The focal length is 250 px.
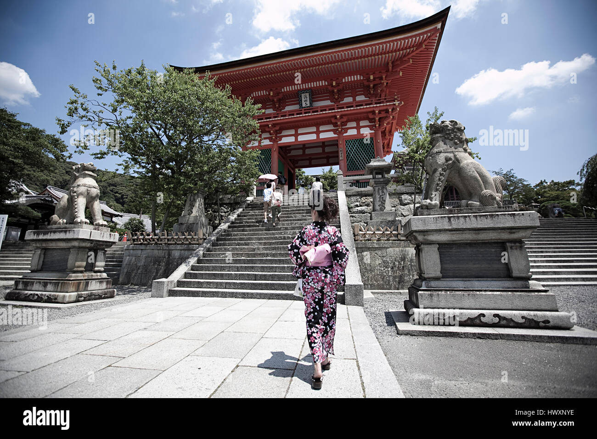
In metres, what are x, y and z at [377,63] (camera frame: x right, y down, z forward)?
(4.38, -8.65, 14.00)

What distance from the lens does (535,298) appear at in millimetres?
3193

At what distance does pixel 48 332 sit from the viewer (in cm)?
324

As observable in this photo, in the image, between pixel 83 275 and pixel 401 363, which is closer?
pixel 401 363

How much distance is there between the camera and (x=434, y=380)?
207 cm

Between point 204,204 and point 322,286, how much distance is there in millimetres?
10838

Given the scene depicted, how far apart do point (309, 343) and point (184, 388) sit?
3.25 feet

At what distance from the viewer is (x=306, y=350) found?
109 inches

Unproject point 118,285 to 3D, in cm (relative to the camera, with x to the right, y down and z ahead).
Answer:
(-658, 243, 927)

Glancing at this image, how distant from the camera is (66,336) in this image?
3.05m

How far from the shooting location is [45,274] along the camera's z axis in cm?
575

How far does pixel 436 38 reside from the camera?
12953 millimetres

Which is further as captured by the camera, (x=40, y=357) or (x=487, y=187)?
(x=487, y=187)

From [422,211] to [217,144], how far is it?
7.23 m

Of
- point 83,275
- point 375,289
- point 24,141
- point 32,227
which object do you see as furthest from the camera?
point 32,227

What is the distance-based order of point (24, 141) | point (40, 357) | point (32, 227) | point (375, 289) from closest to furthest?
point (40, 357) → point (375, 289) → point (24, 141) → point (32, 227)

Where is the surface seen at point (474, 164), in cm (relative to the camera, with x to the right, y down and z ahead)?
(272, -85, 391)

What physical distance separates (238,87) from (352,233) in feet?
42.7

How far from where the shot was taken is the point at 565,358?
7.95 ft

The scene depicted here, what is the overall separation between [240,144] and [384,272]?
695 cm

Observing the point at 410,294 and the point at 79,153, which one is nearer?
the point at 410,294

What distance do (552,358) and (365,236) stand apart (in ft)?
17.4

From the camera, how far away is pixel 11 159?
13.4 m
